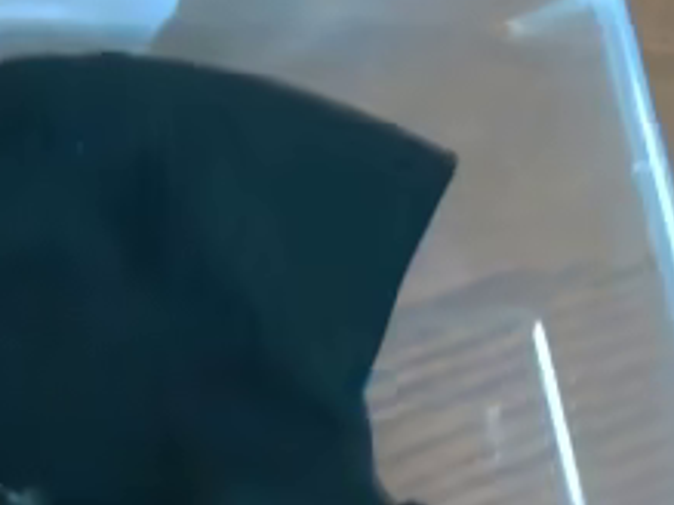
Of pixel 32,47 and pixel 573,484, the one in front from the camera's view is pixel 32,47.
